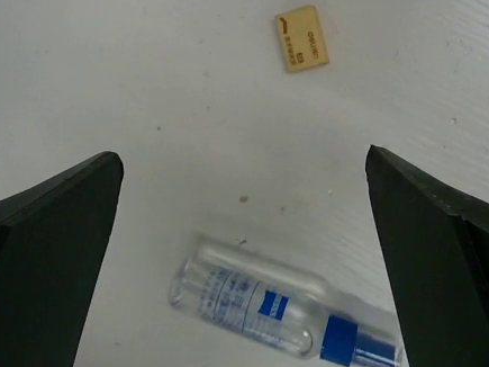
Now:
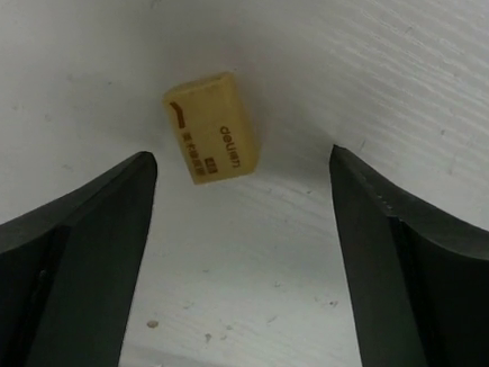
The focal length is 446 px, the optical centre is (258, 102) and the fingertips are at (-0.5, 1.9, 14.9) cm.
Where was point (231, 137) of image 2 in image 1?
[314, 38]
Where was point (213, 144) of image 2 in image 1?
[302, 43]
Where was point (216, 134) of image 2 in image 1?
[305, 37]
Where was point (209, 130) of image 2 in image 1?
[301, 34]
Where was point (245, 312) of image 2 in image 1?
[313, 187]
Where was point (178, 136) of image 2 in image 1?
[282, 39]
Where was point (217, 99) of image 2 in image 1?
[307, 16]
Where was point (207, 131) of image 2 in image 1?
[300, 35]
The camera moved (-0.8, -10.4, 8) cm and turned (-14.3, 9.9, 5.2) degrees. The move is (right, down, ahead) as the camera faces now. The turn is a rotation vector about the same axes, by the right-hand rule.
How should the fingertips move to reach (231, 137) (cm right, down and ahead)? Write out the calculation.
In image 1: (314, 38)
Lens distortion: small
Corrected for the turn = (314, 38) rotated by (14.3, -9.9, -5.2) degrees = (226, -83)
Parallax in y = -83 − 137 = -220 px
Pixels from centre = -83 − 102 = -185 px
Depth = (focal length × move down − pixels from centre × move ahead) / parallax = (446 × (-10.4) − (-185) × 8) / (-220) = (-4638.4 − (-1480)) / (-220) = -3158.4 / (-220) = 14.4 cm
Right of the camera = (x − centre x) × depth / focal length = (231 − 258) × 14.4 / 446 = -0.9 cm
Down from the camera = (y − centre y) × depth / focal length = (137 − 102) × 14.4 / 446 = 1.1 cm
Offset = (right, down, depth) − fingertips = (-0.9, 1.1, 14.4) − (-0.5, 1.9, 14.9) = (-0.4, -0.8, -0.5) cm
Between the fingers? yes
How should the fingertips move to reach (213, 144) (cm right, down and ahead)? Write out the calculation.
In image 1: (302, 43)
Lens distortion: small
Corrected for the turn = (302, 43) rotated by (14.3, -9.9, -5.2) degrees = (214, -77)
Parallax in y = -77 − 144 = -221 px
Pixels from centre = -77 − 102 = -179 px
Depth = (focal length × move down − pixels from centre × move ahead) / parallax = (446 × (-10.4) − (-179) × 8) / (-221) = (-4638.4 − (-1432)) / (-221) = -3206.4 / (-221) = 14.5 cm
Right of the camera = (x − centre x) × depth / focal length = (213 − 258) × 14.5 / 446 = -1.5 cm
Down from the camera = (y − centre y) × depth / focal length = (144 − 102) × 14.5 / 446 = 1.4 cm
Offset = (right, down, depth) − fingertips = (-1.5, 1.4, 14.5) − (-0.5, 1.9, 14.9) = (-1.0, -0.5, -0.4) cm
Between the fingers? yes
